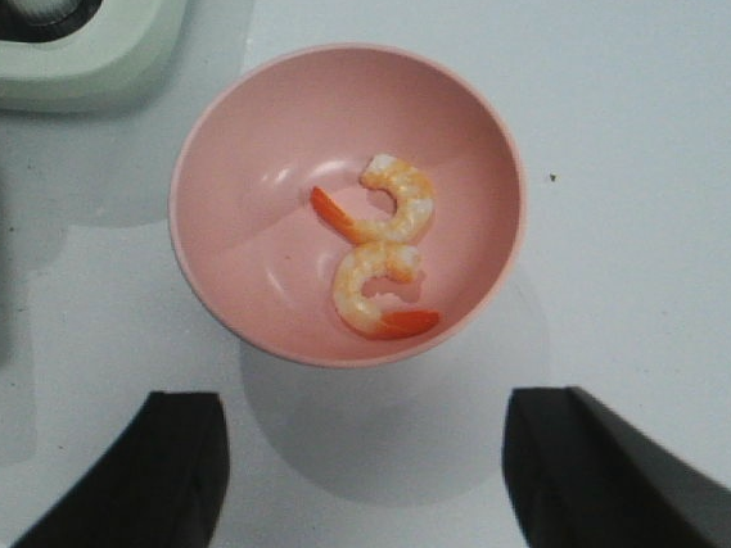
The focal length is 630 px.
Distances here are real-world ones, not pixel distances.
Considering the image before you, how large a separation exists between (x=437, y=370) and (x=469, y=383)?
0.048 feet

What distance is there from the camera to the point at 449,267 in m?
0.273

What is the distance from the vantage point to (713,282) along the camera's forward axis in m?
0.287

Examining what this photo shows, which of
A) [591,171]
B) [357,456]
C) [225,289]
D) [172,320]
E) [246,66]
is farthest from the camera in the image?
[246,66]

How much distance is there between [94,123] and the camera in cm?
31.9

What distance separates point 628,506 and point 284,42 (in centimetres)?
30.4

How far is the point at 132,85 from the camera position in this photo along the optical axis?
0.278 metres

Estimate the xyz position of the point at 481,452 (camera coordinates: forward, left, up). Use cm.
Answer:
(26.5, -4.8, -7.4)

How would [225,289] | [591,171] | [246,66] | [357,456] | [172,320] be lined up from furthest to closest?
[246,66], [591,171], [172,320], [357,456], [225,289]

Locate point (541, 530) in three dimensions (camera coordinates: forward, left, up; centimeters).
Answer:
(9.3, -2.5, -3.7)

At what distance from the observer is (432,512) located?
0.258m

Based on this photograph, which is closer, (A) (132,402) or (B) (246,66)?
(A) (132,402)

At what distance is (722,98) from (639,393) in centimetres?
15.8

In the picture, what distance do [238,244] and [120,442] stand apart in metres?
0.183

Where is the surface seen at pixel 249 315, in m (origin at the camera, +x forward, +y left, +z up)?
(0.243, 0.045, -0.016)

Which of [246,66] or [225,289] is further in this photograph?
[246,66]

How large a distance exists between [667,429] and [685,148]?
0.135 metres

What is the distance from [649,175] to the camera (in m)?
0.305

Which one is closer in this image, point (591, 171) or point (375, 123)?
point (375, 123)

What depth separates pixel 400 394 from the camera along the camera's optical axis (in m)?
0.273

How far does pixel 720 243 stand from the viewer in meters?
0.294

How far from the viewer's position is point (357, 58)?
262 mm

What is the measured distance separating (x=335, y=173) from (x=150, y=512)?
228 mm
